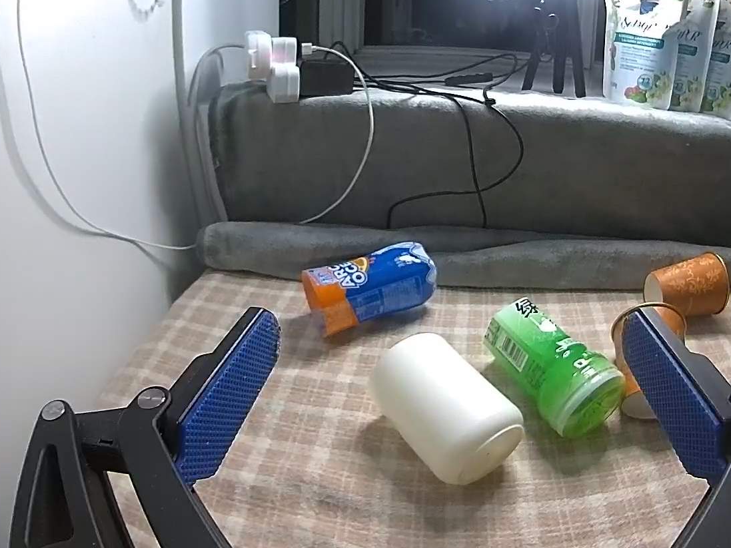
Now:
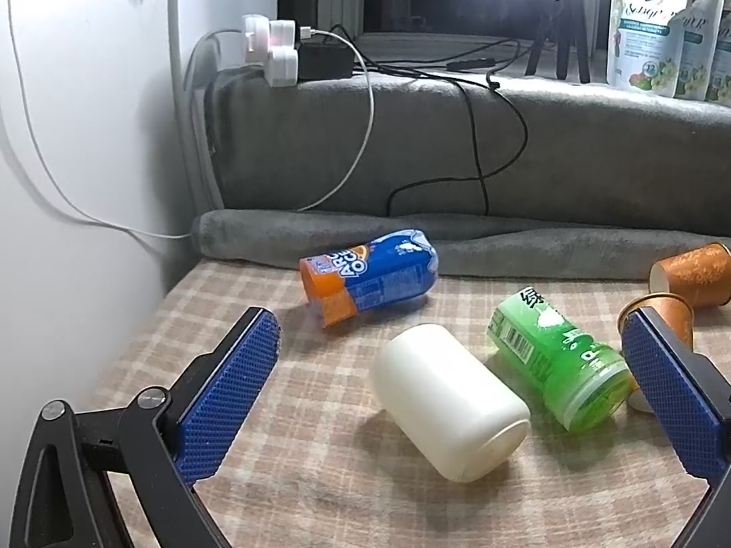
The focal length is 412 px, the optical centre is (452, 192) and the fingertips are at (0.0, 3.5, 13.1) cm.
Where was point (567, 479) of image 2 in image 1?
[561, 483]
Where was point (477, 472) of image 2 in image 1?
[474, 475]
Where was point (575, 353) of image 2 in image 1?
[568, 361]
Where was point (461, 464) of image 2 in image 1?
[458, 467]
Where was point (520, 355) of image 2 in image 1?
[515, 363]
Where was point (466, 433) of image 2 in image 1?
[463, 437]
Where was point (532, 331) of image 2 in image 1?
[527, 340]
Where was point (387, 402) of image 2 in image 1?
[386, 408]
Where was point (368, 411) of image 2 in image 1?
[368, 417]
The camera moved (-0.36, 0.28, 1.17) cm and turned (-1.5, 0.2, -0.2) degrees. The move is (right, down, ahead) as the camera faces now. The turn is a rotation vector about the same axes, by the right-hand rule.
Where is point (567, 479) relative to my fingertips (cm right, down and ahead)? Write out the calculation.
Match in image 1: (561, 483)
Lens distortion: too large to triangulate
Depth ≈ 21.8 cm
Right of the camera ≈ 7.7 cm
Down from the camera ≈ 19.3 cm
Offset = (right, down, depth) - fingertips = (7.7, 19.3, 21.8) - (0.0, 3.5, 13.1) = (7.7, 15.8, 8.7) cm
Between the fingers? no
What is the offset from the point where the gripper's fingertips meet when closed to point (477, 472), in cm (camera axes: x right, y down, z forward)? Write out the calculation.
Match in image 1: (474, 475)
Lens distortion: too large to triangulate
Depth ≈ 21.0 cm
Right of the camera ≈ 1.5 cm
Down from the camera ≈ 17.3 cm
Offset = (right, down, depth) - fingertips = (1.5, 17.3, 21.0) - (0.0, 3.5, 13.1) = (1.5, 13.8, 7.9) cm
Between the fingers? no
